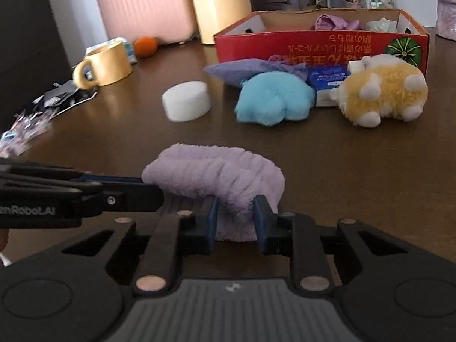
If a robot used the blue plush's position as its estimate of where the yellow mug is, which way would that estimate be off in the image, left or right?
Right

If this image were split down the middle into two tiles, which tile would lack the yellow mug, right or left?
Right

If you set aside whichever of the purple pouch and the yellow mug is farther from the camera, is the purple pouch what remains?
Yes

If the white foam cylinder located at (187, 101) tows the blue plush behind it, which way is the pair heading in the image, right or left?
Left

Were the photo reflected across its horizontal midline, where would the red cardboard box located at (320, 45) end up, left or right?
Right

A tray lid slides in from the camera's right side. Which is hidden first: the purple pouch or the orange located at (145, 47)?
The purple pouch

